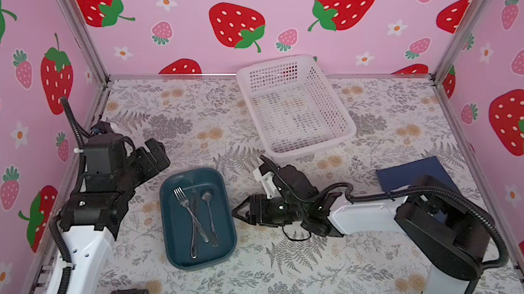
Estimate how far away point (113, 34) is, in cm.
113.7
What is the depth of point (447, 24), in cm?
112.8
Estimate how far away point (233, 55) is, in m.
1.201
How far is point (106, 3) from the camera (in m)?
1.058
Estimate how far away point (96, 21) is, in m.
1.103
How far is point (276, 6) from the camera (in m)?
1.076
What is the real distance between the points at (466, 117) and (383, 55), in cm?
32.9
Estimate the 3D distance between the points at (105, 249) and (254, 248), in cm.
44.5
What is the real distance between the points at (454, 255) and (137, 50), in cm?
106.2
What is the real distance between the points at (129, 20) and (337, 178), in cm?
79.4
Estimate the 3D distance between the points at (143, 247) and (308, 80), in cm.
70.3
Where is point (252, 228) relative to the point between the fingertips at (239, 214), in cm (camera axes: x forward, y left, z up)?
2.9, -3.3, -4.4
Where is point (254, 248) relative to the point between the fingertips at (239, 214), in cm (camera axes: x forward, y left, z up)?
-0.1, -3.8, -8.4
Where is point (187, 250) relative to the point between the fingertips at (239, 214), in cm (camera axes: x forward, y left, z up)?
-0.8, 12.6, -8.7
